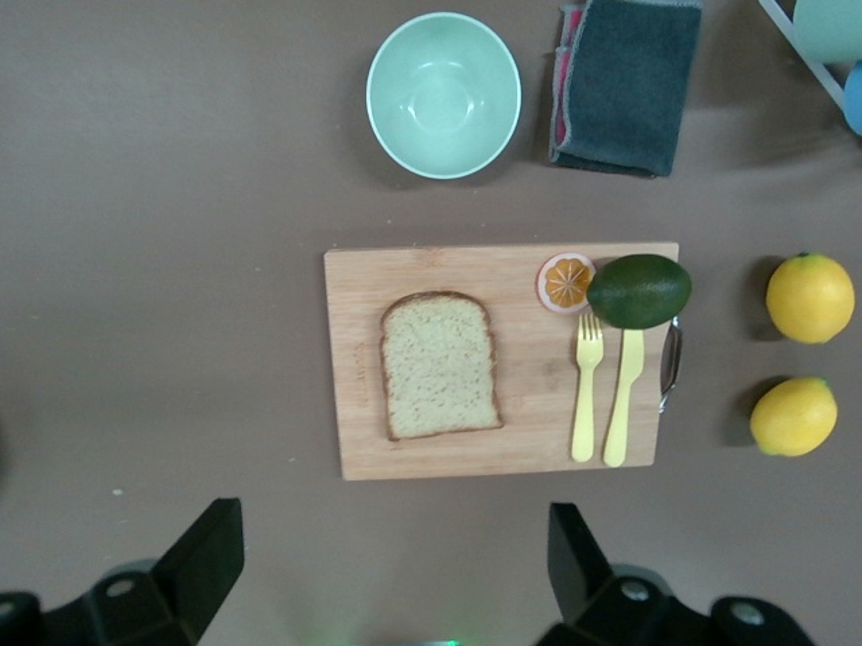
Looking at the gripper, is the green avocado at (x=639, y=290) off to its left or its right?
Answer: right
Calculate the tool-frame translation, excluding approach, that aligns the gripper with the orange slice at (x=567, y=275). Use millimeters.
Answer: 138 millimeters to the right / 69 millimeters up
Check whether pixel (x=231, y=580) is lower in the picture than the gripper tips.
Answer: yes
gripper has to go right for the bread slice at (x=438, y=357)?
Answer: yes
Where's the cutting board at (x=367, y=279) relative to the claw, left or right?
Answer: left
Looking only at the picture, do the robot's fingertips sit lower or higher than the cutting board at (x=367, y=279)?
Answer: lower
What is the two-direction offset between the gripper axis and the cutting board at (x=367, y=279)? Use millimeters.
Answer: 48 millimeters to the left / 65 millimeters up
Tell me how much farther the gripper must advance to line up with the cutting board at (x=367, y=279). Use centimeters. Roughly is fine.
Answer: 33 centimeters
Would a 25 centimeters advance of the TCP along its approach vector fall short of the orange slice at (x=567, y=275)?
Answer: yes
